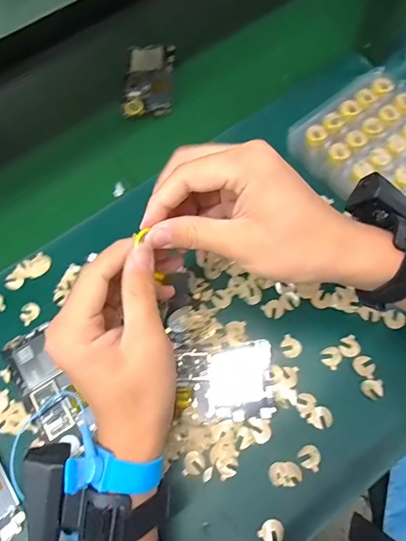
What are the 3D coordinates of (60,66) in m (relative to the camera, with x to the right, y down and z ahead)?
(-0.363, -0.520, 1.010)

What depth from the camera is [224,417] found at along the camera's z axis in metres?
0.341

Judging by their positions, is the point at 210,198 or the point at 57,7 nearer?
the point at 210,198

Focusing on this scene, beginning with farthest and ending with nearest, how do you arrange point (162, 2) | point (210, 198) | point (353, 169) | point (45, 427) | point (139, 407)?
point (162, 2), point (353, 169), point (45, 427), point (210, 198), point (139, 407)

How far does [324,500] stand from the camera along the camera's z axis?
0.317m

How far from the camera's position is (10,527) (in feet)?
1.056

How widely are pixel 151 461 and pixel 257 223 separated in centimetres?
16.9

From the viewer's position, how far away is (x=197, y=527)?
0.314 meters

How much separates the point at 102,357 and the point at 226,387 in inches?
5.65

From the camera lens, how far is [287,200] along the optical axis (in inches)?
9.51

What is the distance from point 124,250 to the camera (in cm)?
26.0

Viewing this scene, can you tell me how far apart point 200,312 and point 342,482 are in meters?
0.183

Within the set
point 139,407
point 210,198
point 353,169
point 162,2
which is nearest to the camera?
point 139,407

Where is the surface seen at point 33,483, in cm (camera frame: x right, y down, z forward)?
(-11.6, 14.5, 27.1)

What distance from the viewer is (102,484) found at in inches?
10.02

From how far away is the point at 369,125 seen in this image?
0.413 m

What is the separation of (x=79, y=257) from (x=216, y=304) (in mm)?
150

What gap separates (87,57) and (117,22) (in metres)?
0.123

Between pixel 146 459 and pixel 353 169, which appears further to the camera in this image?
pixel 353 169

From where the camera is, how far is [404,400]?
33.8 centimetres

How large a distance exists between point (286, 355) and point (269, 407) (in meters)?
0.048

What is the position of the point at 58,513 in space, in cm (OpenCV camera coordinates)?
(-9.8, 16.5, 27.0)

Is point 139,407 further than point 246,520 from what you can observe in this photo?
No
